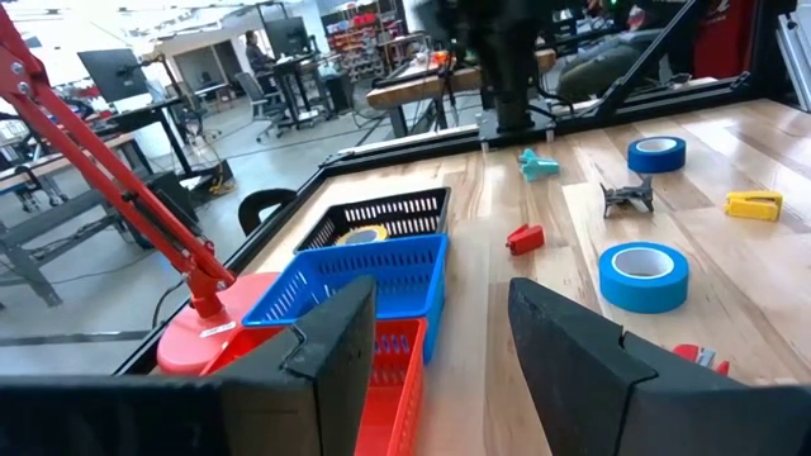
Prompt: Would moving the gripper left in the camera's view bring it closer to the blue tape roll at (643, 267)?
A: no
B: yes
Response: A

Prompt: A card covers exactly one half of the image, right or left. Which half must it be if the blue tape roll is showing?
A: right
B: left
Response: B

